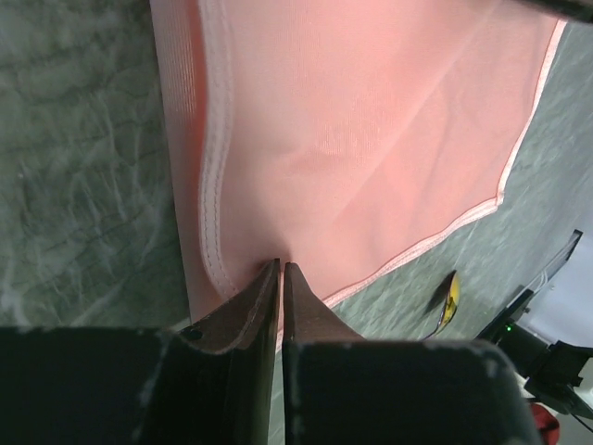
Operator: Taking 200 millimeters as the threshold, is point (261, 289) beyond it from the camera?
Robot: no
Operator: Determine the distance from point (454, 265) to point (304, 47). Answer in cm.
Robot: The distance is about 25.0 centimeters.
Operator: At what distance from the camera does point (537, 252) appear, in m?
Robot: 0.514 meters from the camera.
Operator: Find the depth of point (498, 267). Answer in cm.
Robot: I'd say 40.5 centimeters.
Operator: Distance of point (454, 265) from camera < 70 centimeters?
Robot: yes
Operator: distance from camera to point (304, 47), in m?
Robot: Approximately 0.113 meters.
